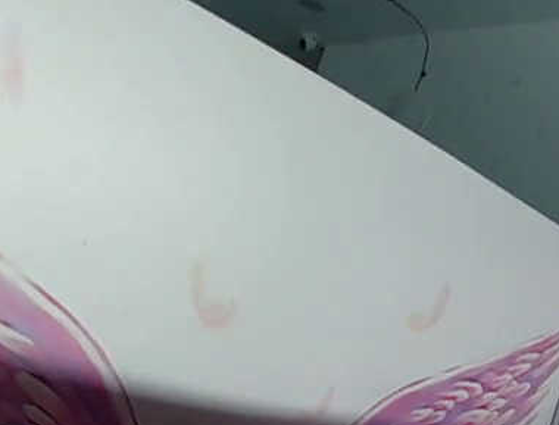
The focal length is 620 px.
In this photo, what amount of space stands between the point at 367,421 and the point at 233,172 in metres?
0.312

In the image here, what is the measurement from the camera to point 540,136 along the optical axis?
2.146m

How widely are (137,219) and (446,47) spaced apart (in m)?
2.467

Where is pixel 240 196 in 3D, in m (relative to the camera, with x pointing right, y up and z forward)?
(-0.032, 0.013, 0.512)

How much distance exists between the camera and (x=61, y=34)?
0.408 m

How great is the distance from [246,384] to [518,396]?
0.468 m

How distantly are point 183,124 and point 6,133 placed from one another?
0.458 ft

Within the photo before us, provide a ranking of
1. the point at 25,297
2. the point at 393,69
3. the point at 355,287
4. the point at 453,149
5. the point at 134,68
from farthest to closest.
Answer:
the point at 393,69, the point at 453,149, the point at 355,287, the point at 134,68, the point at 25,297

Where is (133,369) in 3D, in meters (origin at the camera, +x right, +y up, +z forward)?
(-0.117, -0.125, 0.471)

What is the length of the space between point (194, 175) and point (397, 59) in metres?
2.571

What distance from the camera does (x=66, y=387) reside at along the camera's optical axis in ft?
1.442

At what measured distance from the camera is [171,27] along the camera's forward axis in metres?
0.457

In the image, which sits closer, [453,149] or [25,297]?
[25,297]

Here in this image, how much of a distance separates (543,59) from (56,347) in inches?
88.79

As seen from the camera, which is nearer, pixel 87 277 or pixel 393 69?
pixel 87 277

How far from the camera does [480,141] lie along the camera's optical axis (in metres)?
2.371

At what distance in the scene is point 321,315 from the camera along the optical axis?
57.5 centimetres

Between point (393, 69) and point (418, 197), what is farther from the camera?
point (393, 69)

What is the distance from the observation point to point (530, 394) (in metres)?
0.824

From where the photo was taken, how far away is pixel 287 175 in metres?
0.537

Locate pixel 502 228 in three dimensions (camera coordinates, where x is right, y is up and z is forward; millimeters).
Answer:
(273, -21, 729)

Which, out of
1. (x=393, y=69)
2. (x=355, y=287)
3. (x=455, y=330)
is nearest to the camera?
(x=355, y=287)

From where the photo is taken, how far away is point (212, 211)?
1.634 feet
